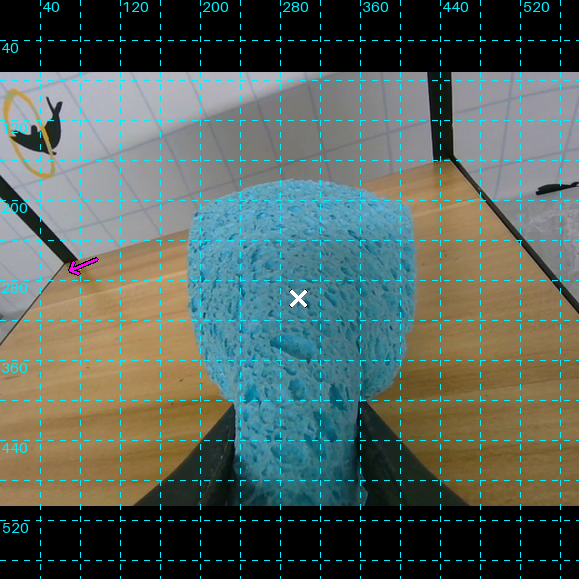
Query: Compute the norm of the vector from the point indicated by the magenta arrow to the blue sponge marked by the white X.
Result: 24.8 cm or so.
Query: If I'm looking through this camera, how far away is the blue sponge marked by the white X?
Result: Its depth is about 8.1 cm.
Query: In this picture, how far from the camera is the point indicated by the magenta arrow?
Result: It's 26.2 cm away.
